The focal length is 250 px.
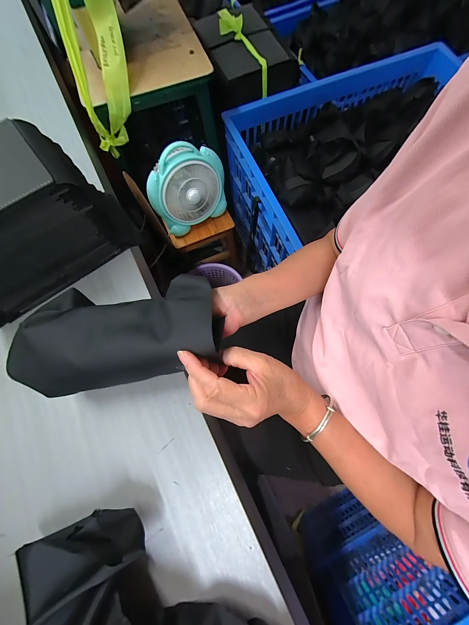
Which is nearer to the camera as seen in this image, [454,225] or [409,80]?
[454,225]

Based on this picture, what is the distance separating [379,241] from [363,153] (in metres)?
0.755

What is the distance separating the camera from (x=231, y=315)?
0.304m

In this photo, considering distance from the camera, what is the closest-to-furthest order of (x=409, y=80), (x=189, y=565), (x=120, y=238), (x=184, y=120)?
(x=189, y=565)
(x=120, y=238)
(x=409, y=80)
(x=184, y=120)

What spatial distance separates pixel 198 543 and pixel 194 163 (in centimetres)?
81.9

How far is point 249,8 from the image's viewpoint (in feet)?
2.696

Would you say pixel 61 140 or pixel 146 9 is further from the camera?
pixel 146 9

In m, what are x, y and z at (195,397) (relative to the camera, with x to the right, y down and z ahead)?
(-0.036, 0.081, 0.230)

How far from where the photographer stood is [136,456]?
37.1 centimetres

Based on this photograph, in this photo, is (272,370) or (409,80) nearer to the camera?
(272,370)

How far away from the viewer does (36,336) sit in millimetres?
301

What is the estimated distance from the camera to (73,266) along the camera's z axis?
1.468ft

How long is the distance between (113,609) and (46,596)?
0.085 m

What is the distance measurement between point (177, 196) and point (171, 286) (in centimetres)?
54.8

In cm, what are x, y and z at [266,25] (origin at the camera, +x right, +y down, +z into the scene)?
(10.5, -93.5, 83.3)

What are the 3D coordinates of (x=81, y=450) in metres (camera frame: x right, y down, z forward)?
(-0.238, 0.217, 0.380)

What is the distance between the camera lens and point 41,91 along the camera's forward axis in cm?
66.7

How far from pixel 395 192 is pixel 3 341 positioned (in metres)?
0.623

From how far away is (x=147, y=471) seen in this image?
14.28 inches

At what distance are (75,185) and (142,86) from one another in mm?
463

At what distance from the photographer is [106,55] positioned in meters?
0.594

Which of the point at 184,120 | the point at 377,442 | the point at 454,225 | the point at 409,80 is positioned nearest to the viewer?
the point at 454,225

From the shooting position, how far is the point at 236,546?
12.78 inches
